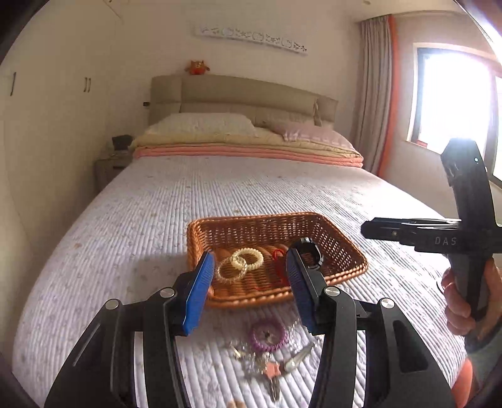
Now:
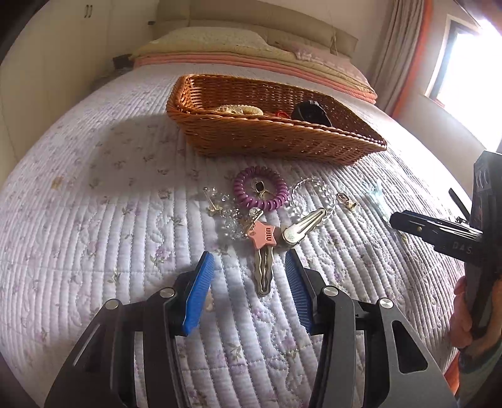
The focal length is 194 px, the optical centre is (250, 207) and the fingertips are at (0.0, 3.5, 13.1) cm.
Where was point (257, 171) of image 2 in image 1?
[264, 321]
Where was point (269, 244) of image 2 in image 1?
[277, 376]
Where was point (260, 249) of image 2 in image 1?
[271, 378]
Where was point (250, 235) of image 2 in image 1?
[264, 372]
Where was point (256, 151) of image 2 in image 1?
[262, 303]
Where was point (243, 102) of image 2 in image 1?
[244, 240]
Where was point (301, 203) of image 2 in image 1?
[297, 339]
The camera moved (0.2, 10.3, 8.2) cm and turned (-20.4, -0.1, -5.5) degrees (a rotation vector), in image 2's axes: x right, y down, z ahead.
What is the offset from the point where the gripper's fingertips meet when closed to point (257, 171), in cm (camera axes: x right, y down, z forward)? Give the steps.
In image 1: (264, 321)
Lens distortion: too large to triangulate
Depth ~ 18.9 cm
Right of the camera = (x - centre x) * depth / focal length = (257 - 250) * 18.9 / 194 = 0.7 cm
Down from the camera = (y - centre y) * depth / focal length = (171 - 207) * 18.9 / 194 = -3.5 cm
From the fingertips = (right, down, depth) - fingertips = (0.7, -3.5, 18.9) - (0.0, 3.5, 13.1) = (0.7, -7.0, 5.8) cm
Is that point where the fingertips would close? no
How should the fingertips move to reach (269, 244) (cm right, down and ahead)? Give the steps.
In image 1: (277, 376)
Lens distortion: too large to triangulate
Depth ~ 13.8 cm
Right of the camera = (x - centre x) * depth / focal length = (269 - 250) * 13.8 / 194 = 1.4 cm
Down from the camera = (y - centre y) * depth / focal length = (244 - 207) * 13.8 / 194 = 2.6 cm
From the fingertips = (right, down, depth) - fingertips = (1.4, 2.6, 13.8) - (0.0, 3.5, 13.1) = (1.4, -0.9, 0.7) cm
Is that point where the fingertips would close? maybe
